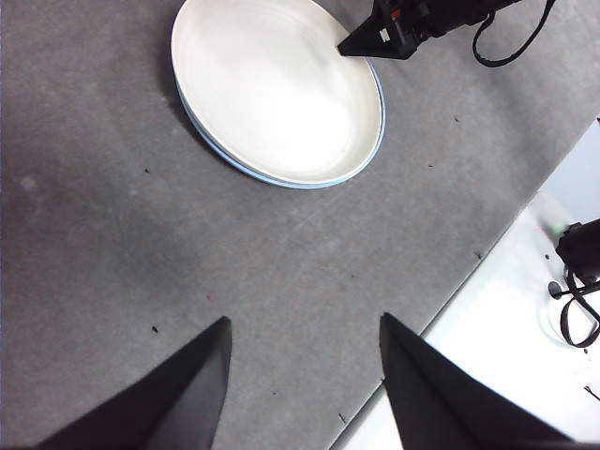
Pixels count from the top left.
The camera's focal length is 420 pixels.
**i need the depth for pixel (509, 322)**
0.432 meters

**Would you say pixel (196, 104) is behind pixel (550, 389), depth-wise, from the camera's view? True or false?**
False

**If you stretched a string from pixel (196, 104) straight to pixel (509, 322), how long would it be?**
0.365 meters

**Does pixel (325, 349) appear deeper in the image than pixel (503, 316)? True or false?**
False

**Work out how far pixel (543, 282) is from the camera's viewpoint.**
0.468 meters

